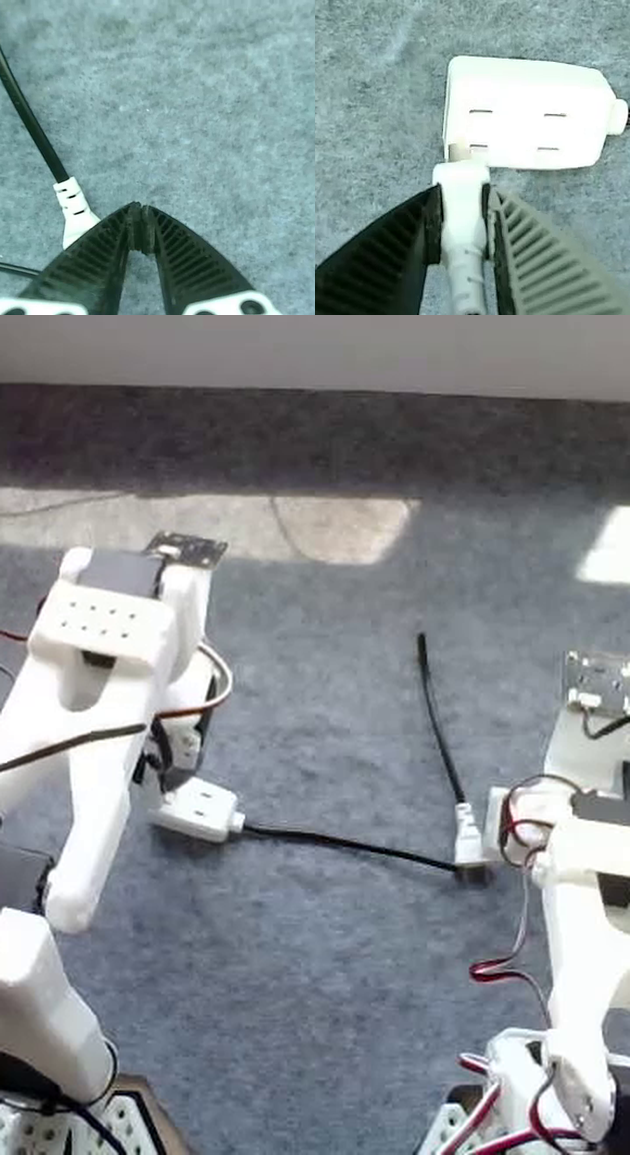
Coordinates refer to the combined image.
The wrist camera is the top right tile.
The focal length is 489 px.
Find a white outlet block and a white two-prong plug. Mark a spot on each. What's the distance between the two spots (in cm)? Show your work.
White outlet block: pixel (525, 113), depth ≈ 14.4 cm
White two-prong plug: pixel (462, 225), depth ≈ 13.0 cm
Difference in the image plane ≈ 3.5 cm
Depth difference = 14.4 − 13.0 = 1.4 cm
Total distance = √(difference in the image plane² + depth difference²) = √(3.5² + 1.4²) = 3.8 cm
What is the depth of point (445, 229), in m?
0.13
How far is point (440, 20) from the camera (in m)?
0.15
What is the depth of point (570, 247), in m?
0.11
